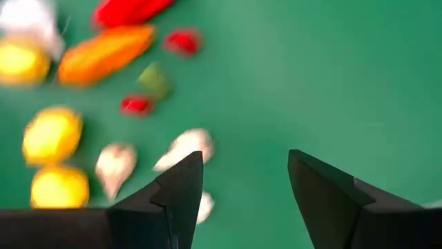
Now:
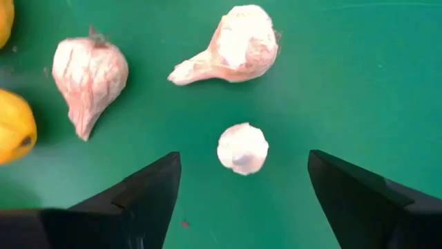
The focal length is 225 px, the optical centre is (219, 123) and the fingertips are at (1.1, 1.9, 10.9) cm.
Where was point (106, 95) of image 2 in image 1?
[121, 178]
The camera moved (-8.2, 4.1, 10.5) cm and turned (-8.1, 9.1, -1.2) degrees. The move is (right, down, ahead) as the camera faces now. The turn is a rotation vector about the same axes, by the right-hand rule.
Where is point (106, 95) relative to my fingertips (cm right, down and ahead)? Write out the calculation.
In image 1: (121, 178)
Lens distortion: small
Corrected for the turn = (121, 178) rotated by (8.1, -9.1, 1.2) degrees = (77, 146)
Disparity in y = 146 - 95 = 51 px
Pixels from centre = 146 - 123 = 23 px
Depth = (focal length * move down - pixels from centre * move ahead) / disparity = (225 * 4.1 - 23 * 10.5) / 51 = (922.5 - 241.5) / 51 = 681 / 51 = 13.4 cm
Right of the camera = (x - centre x) * depth / focal length = (106 - 219) * 13.4 / 225 = -6.7 cm
Down from the camera = (y - centre y) * depth / focal length = (95 - 123) * 13.4 / 225 = -1.7 cm
Offset = (right, down, depth) - fingertips = (-6.7, -1.7, 13.4) - (1.1, 1.9, 10.9) = (-7.8, -3.6, 2.5) cm
If I closed now, would that point be between the fingertips? no
